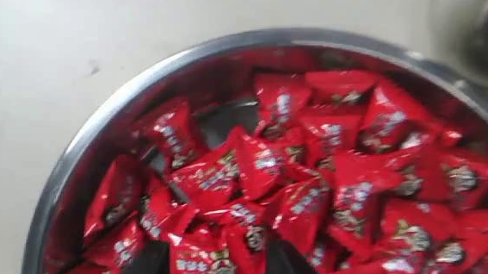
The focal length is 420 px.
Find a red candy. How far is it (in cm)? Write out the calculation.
Position in the image: (175, 133)
Endpoints: (156, 144), (194, 123)
Size in pixels = sqrt((194 - 156)^2 + (144 - 123)^2) = 43 px
Actual size ≈ 2.1 cm
Depth = focal length * actual size / size in pixels = 420 * 2.1 / 43 = 20.5 cm
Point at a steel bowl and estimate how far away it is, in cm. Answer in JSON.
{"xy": [206, 71], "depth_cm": 19.3}
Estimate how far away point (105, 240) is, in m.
0.199
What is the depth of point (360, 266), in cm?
18.0
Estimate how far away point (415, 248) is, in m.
0.179
